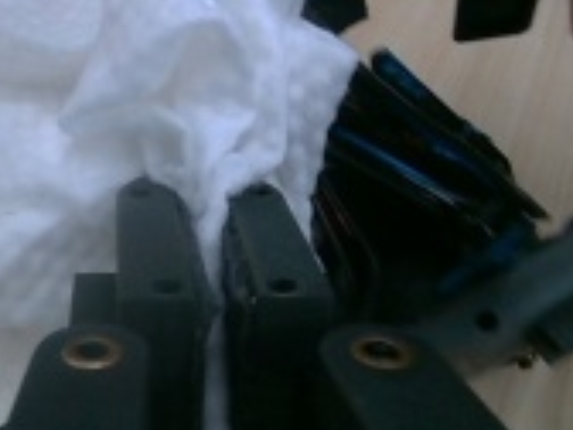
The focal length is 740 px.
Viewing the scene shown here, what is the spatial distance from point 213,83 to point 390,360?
4.8 cm

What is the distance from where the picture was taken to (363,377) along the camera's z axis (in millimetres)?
69

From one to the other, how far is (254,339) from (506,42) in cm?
33.5

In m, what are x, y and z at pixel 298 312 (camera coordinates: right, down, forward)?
(0.001, 0.010, 0.076)

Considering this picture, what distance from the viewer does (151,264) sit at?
8.1 centimetres

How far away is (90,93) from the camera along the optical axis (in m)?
0.101

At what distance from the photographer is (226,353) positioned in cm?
8.7

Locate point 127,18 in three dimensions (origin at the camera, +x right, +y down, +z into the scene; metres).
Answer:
(-0.023, -0.029, 0.106)

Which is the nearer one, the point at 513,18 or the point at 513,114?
the point at 513,18

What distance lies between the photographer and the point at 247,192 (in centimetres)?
9.7

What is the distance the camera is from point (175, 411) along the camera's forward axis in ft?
0.255

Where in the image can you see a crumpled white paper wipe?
[110,114]

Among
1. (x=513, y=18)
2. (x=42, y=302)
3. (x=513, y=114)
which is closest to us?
(x=42, y=302)

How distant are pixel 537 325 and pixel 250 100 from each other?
0.175 feet

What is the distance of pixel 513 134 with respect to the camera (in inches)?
13.12

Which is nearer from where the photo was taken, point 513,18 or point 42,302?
point 42,302

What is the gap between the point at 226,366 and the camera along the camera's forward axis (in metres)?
0.087

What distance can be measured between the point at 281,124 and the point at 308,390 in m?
0.041
